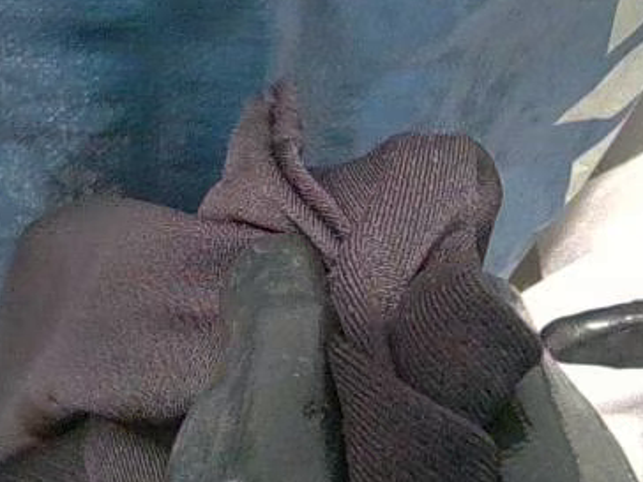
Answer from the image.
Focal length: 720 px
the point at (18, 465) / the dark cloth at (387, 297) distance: 0.07 m
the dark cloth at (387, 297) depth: 0.08 m
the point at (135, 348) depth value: 0.11 m
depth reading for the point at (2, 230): 0.26 m
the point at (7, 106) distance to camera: 0.22 m
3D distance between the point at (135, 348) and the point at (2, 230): 0.18 m
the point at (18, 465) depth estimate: 0.11 m
